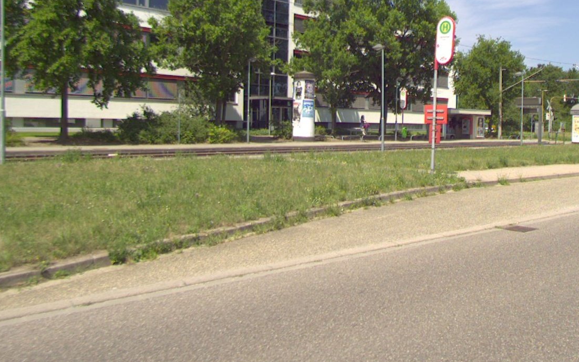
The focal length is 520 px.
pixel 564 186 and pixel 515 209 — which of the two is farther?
pixel 564 186

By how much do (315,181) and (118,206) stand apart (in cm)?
420

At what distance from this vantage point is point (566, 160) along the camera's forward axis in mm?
18719

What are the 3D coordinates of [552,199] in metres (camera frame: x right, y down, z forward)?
(5.70, 0.42, 10.82)

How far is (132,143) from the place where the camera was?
26120 mm

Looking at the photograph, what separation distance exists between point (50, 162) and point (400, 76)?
94.1 ft

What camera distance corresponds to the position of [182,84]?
133ft

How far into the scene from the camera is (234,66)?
103 ft

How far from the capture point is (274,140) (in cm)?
3364

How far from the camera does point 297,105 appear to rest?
32.8 m

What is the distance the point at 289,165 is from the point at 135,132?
15175 millimetres

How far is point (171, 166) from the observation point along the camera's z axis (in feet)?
42.8

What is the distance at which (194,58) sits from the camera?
29.6 metres

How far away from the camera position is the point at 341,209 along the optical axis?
349 inches

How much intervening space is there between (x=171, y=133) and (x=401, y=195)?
18661mm

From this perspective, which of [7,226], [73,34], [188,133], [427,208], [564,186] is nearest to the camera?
[7,226]

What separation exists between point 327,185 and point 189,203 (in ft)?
8.99

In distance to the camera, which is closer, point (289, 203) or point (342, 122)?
point (289, 203)

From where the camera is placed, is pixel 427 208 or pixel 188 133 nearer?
pixel 427 208

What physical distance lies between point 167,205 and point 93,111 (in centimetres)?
3112

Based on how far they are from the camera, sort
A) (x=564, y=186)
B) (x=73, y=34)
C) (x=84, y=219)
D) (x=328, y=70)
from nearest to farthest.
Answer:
(x=84, y=219) → (x=564, y=186) → (x=73, y=34) → (x=328, y=70)

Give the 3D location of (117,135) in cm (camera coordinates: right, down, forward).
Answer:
(-819, -214, 2619)

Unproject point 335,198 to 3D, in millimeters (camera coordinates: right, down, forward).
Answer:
(837, 300, 9338)
